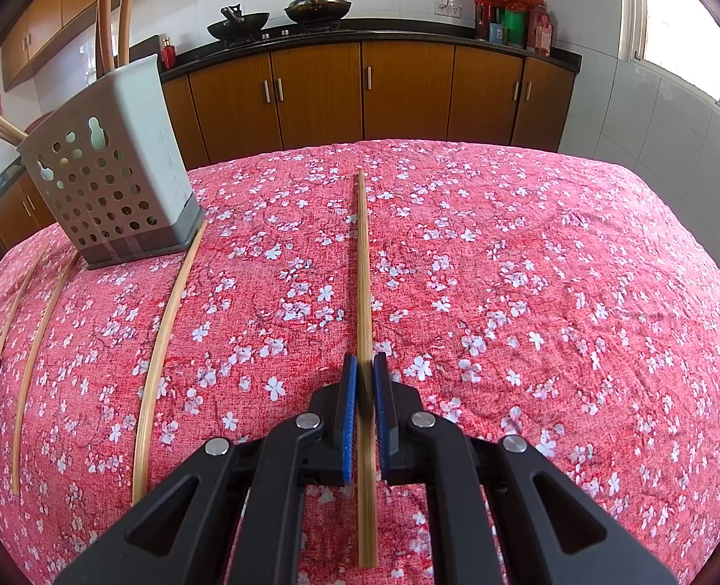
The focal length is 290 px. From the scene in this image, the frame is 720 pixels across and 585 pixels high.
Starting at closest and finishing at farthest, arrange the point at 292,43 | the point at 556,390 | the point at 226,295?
the point at 556,390
the point at 226,295
the point at 292,43

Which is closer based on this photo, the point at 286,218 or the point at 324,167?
the point at 286,218

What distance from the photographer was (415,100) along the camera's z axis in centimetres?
110.8

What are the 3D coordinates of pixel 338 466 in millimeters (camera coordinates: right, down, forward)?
(-6, 44, 66)

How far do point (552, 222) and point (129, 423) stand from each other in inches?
12.48

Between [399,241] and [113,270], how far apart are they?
0.756 feet

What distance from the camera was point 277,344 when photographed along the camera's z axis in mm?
138

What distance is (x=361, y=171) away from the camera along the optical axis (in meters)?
0.247

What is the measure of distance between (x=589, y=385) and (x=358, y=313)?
0.422 ft

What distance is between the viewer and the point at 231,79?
915mm

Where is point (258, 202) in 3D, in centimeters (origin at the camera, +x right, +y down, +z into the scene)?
(-8.2, -7.3, 22.2)

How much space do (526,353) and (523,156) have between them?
0.281 m

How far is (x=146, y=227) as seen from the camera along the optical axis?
17.0cm

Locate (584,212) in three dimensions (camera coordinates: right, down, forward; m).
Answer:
(0.206, -0.073, 0.206)

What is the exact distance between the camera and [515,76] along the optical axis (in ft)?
3.243

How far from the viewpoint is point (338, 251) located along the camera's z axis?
18.0cm

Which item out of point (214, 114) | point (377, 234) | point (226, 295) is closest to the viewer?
point (226, 295)

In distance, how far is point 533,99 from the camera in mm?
1075

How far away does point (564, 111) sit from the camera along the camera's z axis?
1.105 m

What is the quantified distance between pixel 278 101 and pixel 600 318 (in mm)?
1331

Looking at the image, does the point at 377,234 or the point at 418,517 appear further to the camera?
the point at 377,234

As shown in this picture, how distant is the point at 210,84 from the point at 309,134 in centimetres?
52.9

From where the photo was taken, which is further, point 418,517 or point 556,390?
point 556,390
